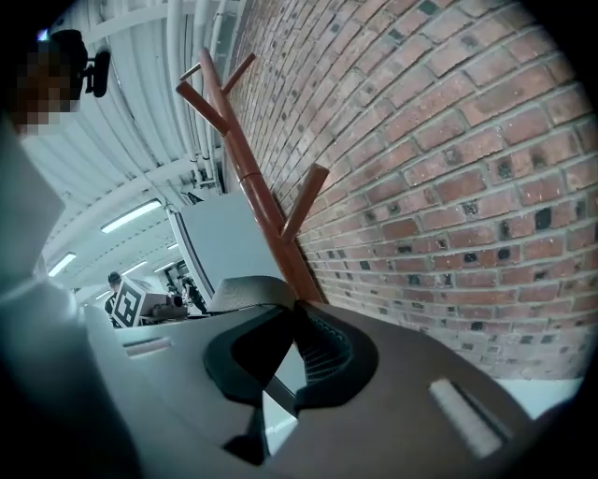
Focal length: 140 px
Compute the depth of the spot at pixel (252, 225) in camera coordinates.
Approximately 0.735 meters.
The pole at (266, 211) — depth?
Approximately 0.161 meters.
Check whether the distance from the camera to the spot at pixel (353, 301) is below 0.3 meters. Reply YES or NO.
NO.
In three-dimensional space, how far apart are the pole at (266, 211) and the spot at pixel (373, 220)?
Approximately 0.362 meters.
Is the separation between the spot at pixel (247, 210) and the camera under 2 meters? Reply YES or NO.
YES.
Is the spot at pixel (373, 220) more in the foreground than the spot at pixel (303, 274)? Reply YES or NO.
NO.
